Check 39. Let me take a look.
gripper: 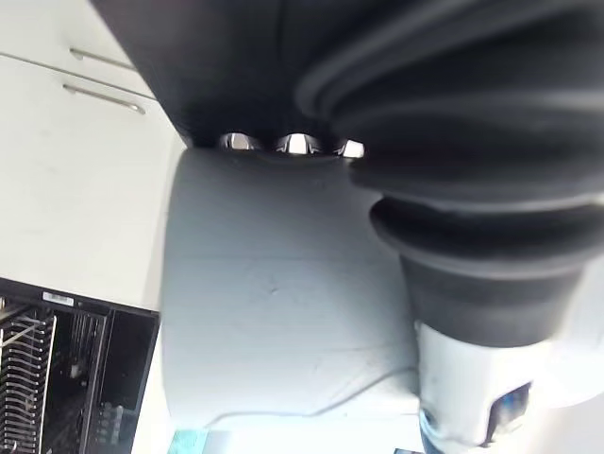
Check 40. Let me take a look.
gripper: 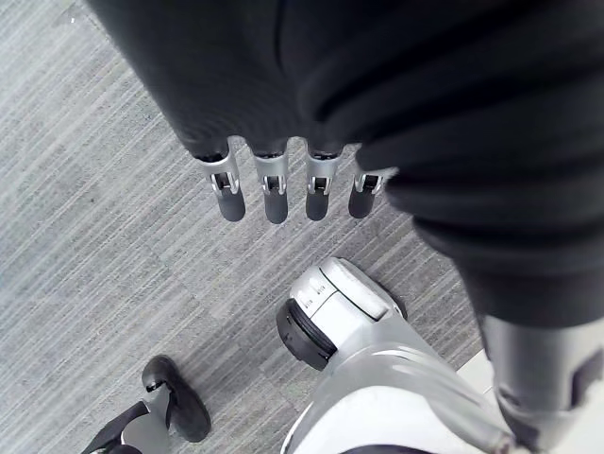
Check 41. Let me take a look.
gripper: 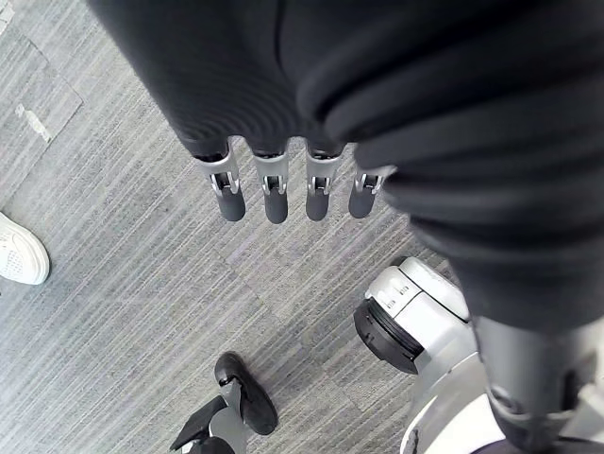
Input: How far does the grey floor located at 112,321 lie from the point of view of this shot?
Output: 61.9 cm.
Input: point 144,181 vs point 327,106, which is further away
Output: Point 144,181.
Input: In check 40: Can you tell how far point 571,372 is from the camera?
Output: 6.5 cm.
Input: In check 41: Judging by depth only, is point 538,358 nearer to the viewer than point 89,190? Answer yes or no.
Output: Yes.
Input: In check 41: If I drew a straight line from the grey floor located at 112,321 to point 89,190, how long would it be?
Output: 28.2 cm.
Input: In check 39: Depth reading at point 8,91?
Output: 48.2 cm.
